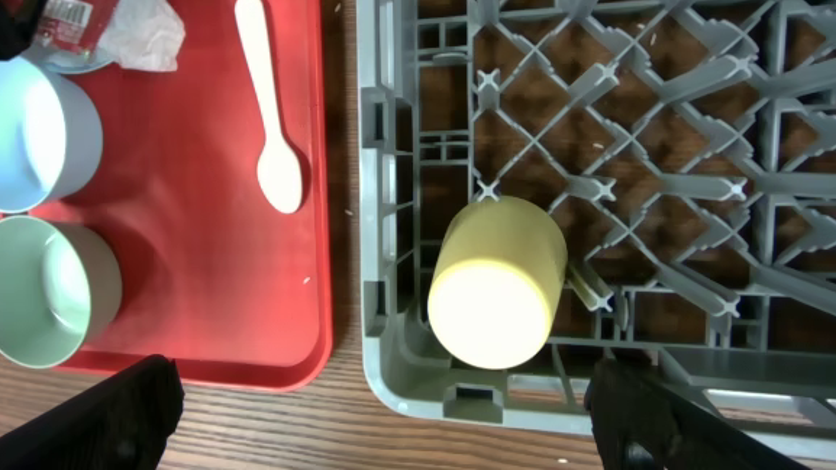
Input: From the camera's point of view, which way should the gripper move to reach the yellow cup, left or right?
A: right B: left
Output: A
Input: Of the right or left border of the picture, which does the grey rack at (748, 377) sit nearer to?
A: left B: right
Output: B
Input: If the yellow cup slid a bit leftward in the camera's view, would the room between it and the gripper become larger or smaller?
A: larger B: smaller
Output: B
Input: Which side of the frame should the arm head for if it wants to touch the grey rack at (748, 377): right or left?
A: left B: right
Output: B
